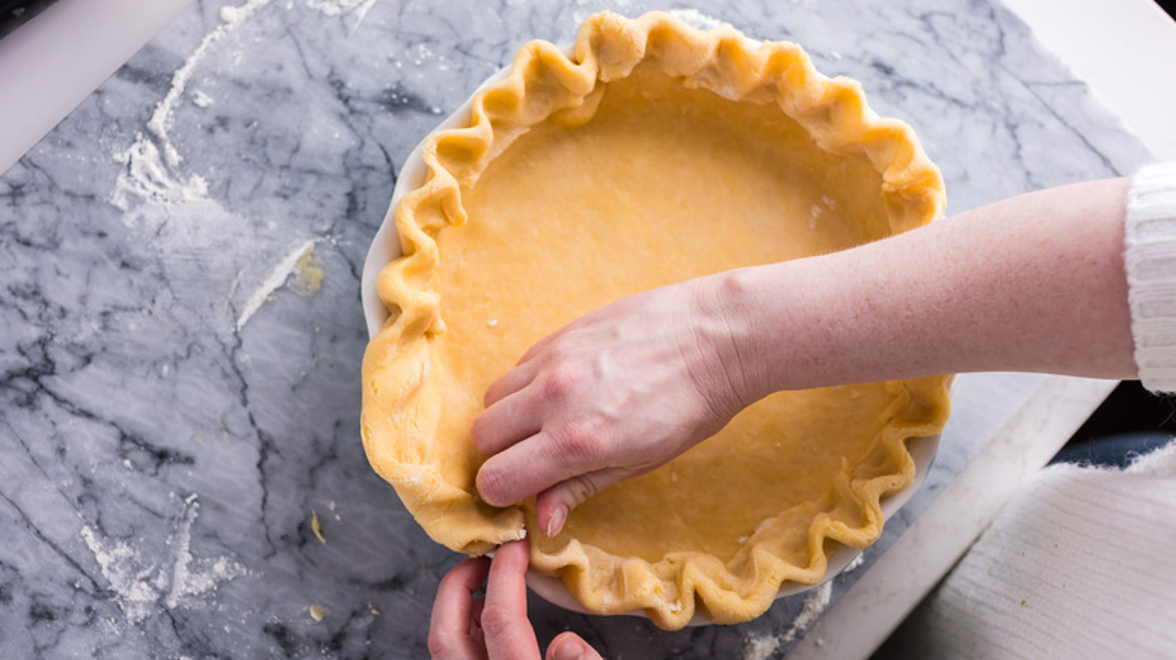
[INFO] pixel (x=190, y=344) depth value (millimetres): 554
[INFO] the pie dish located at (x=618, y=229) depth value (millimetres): 525
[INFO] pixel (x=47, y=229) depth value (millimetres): 562
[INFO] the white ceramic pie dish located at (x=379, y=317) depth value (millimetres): 485
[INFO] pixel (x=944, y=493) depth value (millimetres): 574
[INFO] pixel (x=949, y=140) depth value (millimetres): 605
